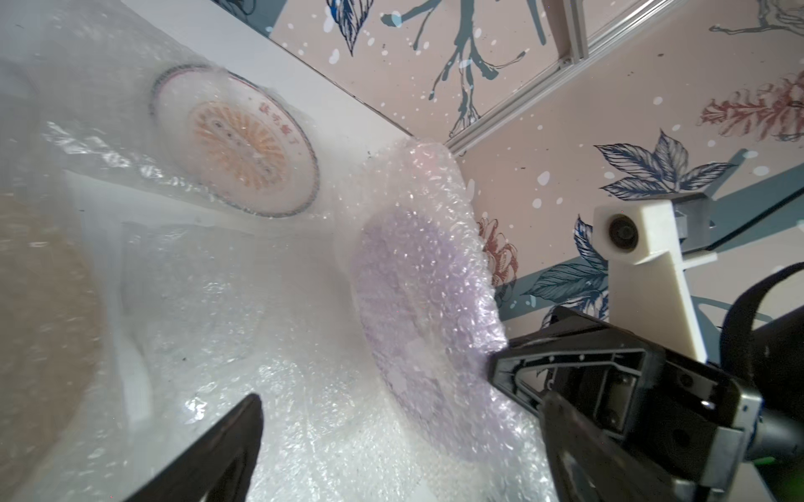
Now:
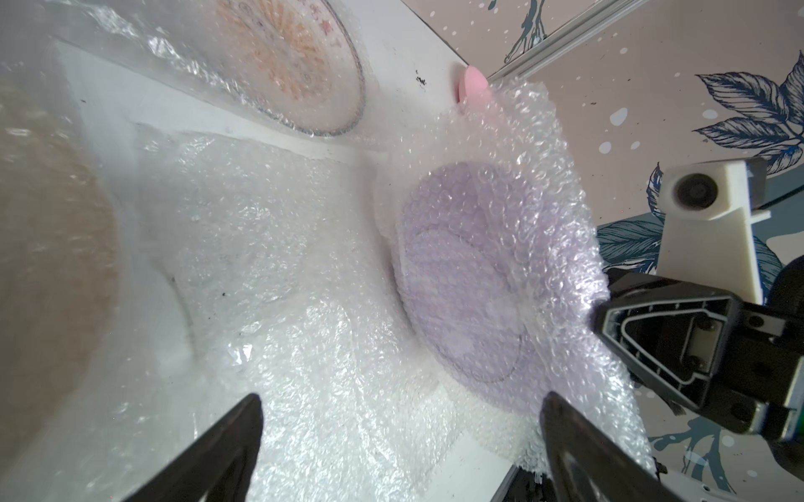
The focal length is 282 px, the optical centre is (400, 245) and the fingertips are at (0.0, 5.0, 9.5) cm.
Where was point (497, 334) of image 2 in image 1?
[417, 376]
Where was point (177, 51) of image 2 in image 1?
[161, 172]
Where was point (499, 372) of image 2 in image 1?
[425, 414]
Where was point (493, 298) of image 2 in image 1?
[410, 340]
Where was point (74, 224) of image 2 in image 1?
[72, 308]
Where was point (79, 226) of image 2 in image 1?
[75, 309]
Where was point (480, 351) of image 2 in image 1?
[411, 390]
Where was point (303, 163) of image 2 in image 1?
[262, 243]
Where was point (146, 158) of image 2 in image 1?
[129, 249]
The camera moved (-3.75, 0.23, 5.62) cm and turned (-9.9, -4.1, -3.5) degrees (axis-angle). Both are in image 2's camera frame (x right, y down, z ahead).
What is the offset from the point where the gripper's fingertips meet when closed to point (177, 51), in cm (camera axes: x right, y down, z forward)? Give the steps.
Match in image 1: (161, 172)
Lens distortion: small, but non-square pixels can throw off triangulation
Depth by eye ≈ 15.6 cm
Right of the camera ≈ -12.4 cm
Down from the camera ≈ -10.1 cm
Offset = (right, down, depth) - fingertips = (-12.4, -10.1, 15.6) - (0.0, 5.0, 9.5) = (-12.4, -15.1, 6.1) cm
If I closed now, would that point be between the fingertips? no
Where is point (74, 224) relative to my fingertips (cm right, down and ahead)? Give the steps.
Match in image 1: (72, 308)
Lens distortion: small
Without the rotation = (72, 308) rotated by (9.9, 4.1, 3.5) degrees = (119, 238)
Shift in x = 119 - 74 = 45 px
Pixels from centre = 119 - 400 = -281 px
Depth = (focal length × move right - pixels from centre × move ahead) / shift = (282 × (-3.75) - (-281) × 5.62) / 45 = (-1057.5 - (-1579.22)) / 45 = 521.72 / 45 = 11.6 cm
Right of the camera = (x - centre x) × depth / focal length = (74 - 400) × 11.6 / 282 = -13.4 cm
Down from the camera = (y - centre y) × depth / focal length = (224 - 245) × 11.6 / 282 = -0.9 cm
Offset = (right, down, depth) - fingertips = (-13.4, -0.9, 11.6) - (0.0, 5.0, 9.5) = (-13.4, -5.9, 2.1) cm
If I closed now, would that point be between the fingertips? no
